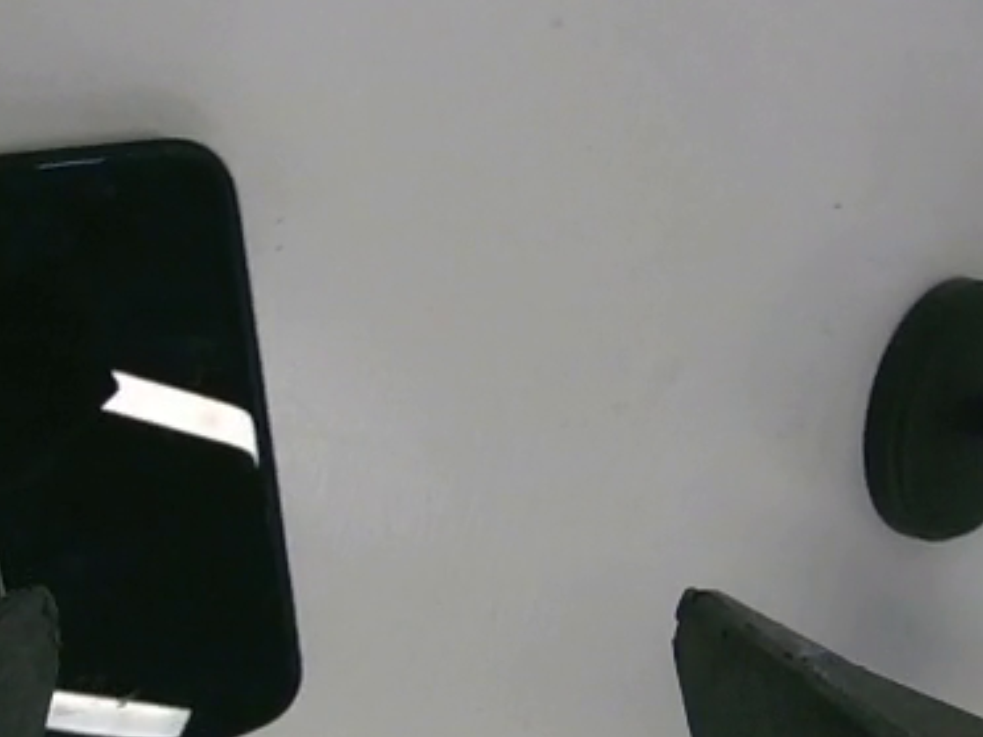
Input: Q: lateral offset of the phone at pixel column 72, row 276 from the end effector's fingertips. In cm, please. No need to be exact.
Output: Left: 7 cm.
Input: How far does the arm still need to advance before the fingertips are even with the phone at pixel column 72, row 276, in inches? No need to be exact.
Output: 4 in.
